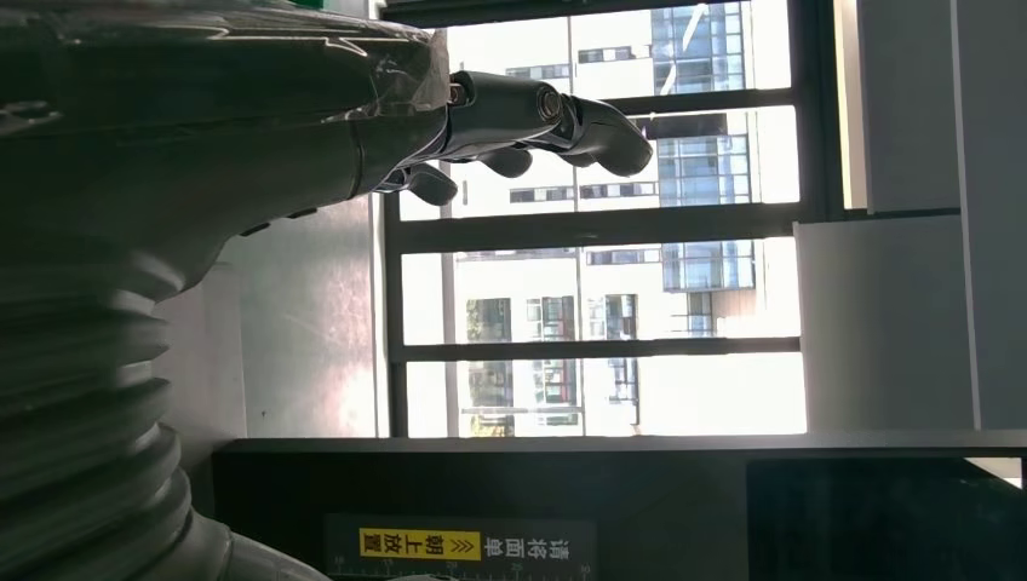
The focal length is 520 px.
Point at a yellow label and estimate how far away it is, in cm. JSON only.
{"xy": [459, 547], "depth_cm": 35.2}
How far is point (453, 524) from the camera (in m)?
0.35
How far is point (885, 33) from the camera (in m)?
1.60
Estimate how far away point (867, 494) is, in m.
0.32
